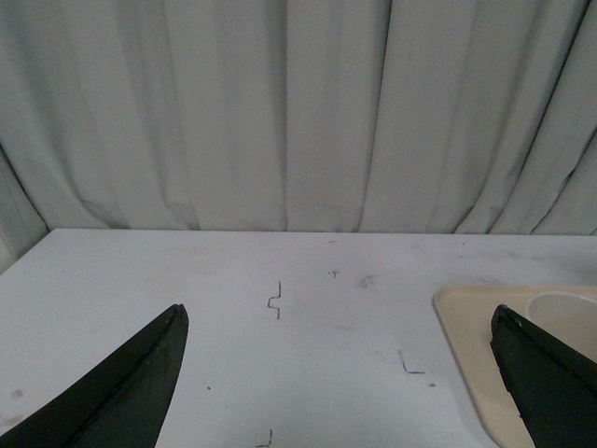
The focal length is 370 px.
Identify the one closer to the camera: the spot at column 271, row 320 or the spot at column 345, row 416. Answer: spot at column 345, row 416
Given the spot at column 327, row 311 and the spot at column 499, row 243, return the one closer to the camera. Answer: spot at column 327, row 311
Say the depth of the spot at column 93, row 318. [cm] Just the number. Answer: 44.8
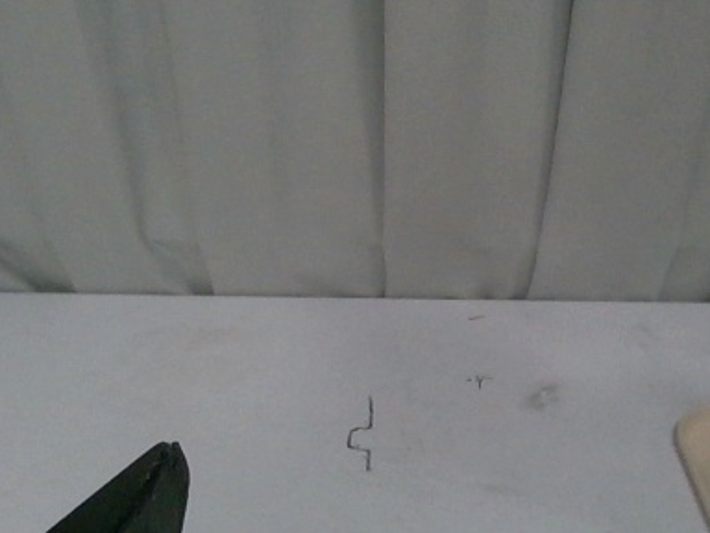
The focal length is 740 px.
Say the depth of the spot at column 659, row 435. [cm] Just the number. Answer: 46.0
